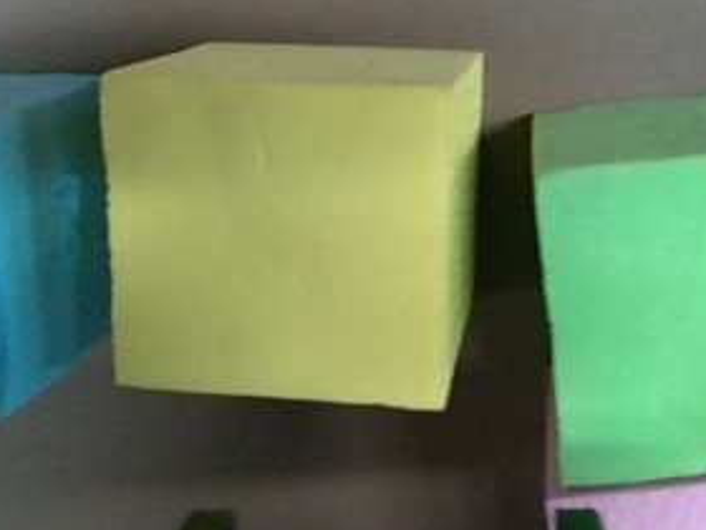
I need to know which of pixel (278, 528) and pixel (144, 132) is farther from the camera. -> pixel (278, 528)
In this photo, does pixel (329, 314) lie less than 0.08 m from the point the shot was taken from? -> No
whats closer to the camera pixel (445, 458) or pixel (636, 341) -> pixel (636, 341)
depth of pixel (84, 23)
(in m) Roughly is fine. Just the number. -> 0.23
Along the viewing direction, how far away is pixel (273, 299)? (in m) Roughly is fine. Just the number. -> 0.18
